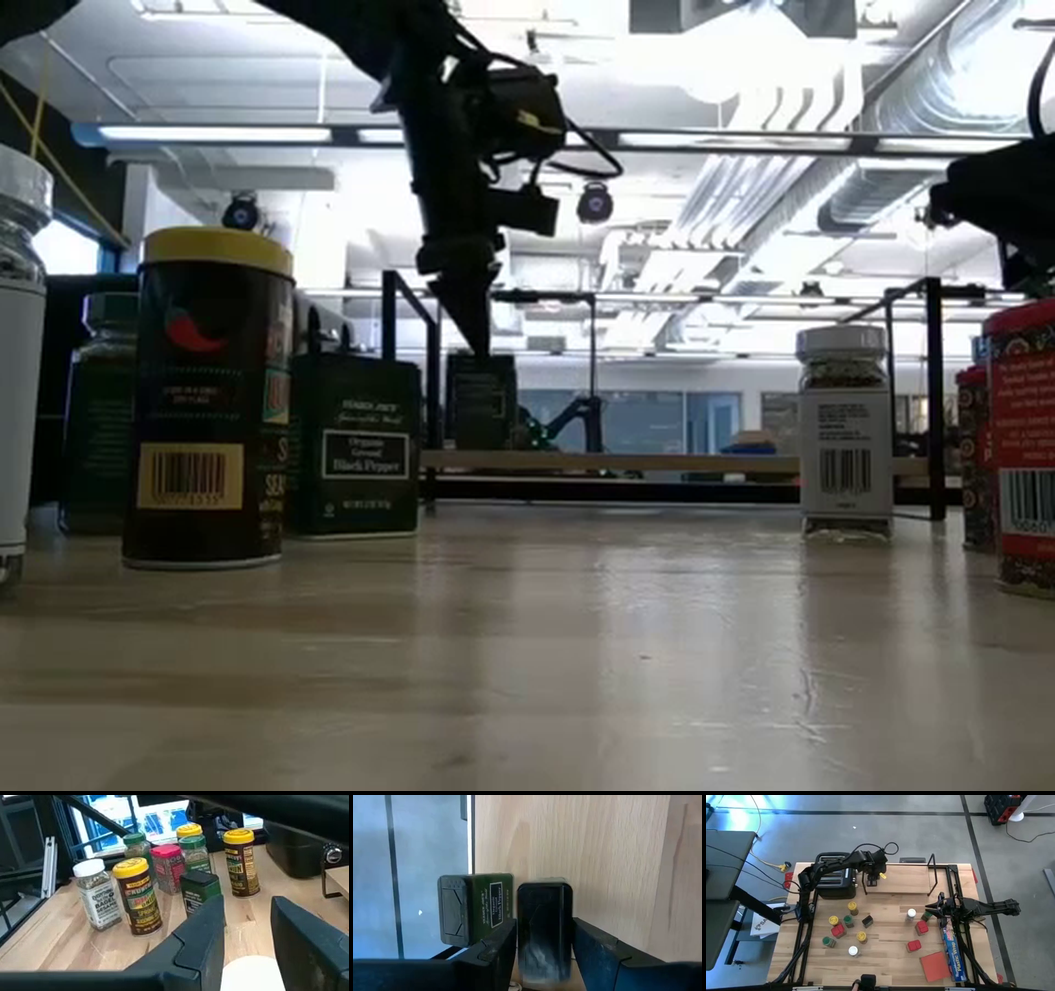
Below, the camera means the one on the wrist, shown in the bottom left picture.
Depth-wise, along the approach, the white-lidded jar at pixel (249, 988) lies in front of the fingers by 4.5 cm.
